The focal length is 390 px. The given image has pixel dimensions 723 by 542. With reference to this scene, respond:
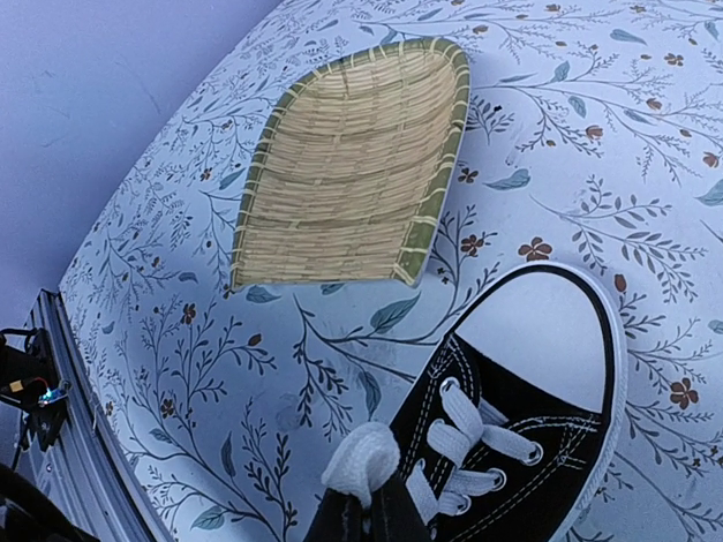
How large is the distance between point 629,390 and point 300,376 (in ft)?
0.571

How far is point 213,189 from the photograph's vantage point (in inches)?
14.10

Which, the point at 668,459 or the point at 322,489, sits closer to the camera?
the point at 668,459

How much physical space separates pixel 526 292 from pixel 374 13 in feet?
1.329

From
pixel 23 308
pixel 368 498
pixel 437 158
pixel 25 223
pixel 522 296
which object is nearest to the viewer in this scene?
pixel 368 498

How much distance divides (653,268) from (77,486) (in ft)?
1.567

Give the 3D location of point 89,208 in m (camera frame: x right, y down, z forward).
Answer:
(-0.455, -0.105, 0.545)

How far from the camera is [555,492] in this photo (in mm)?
116

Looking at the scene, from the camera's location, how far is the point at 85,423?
302mm

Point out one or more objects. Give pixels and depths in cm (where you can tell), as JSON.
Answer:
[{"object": "lace", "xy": [361, 461]}, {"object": "shoe", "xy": [534, 456], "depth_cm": 12.2}]

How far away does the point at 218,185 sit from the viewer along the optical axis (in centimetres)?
35.8

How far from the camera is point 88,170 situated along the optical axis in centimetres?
52.1

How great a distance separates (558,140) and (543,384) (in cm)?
15.9

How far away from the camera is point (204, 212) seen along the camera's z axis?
34.8cm

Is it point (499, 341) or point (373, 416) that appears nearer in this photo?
point (499, 341)

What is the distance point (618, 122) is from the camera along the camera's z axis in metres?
0.199

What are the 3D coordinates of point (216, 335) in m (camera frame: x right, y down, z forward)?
(-0.105, 0.046, 0.268)

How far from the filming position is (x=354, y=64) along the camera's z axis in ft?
0.974
